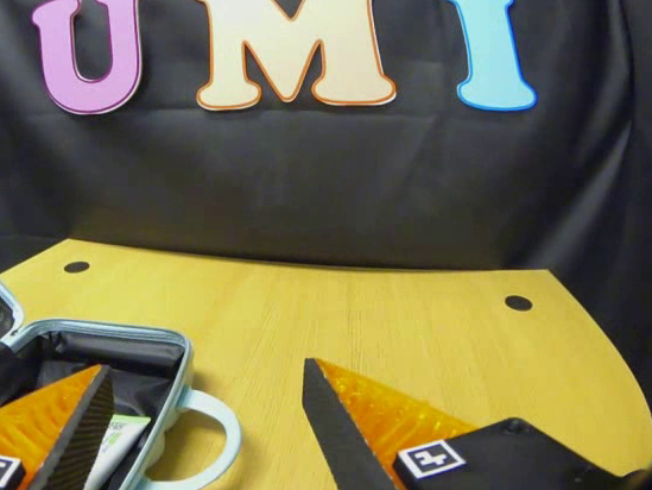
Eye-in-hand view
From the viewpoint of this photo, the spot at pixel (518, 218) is 75.7 centimetres away.
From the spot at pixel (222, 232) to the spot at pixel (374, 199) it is 30.9 centimetres.
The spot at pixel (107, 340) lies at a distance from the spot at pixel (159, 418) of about 16.5 centimetres.
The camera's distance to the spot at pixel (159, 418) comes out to 29.2 centimetres.
